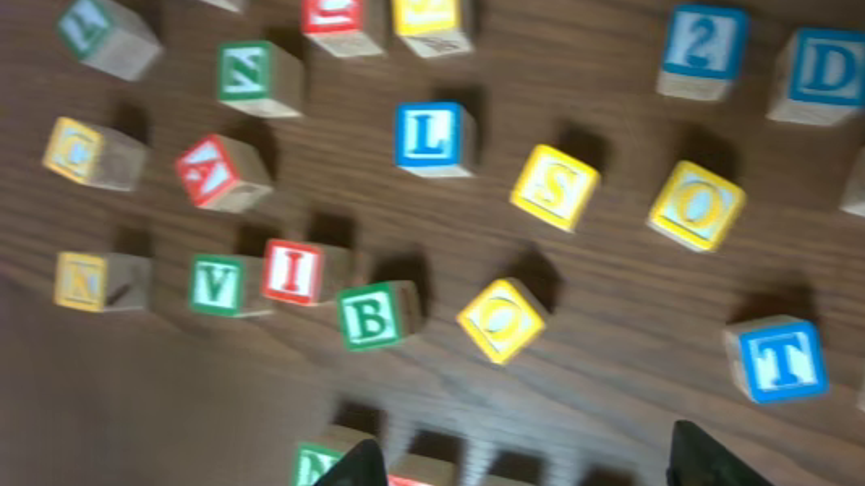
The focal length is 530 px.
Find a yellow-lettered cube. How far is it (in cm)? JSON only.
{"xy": [556, 187], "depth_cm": 23.5}
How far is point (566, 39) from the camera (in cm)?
26.3
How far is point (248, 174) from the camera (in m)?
0.278
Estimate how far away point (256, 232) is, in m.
0.300
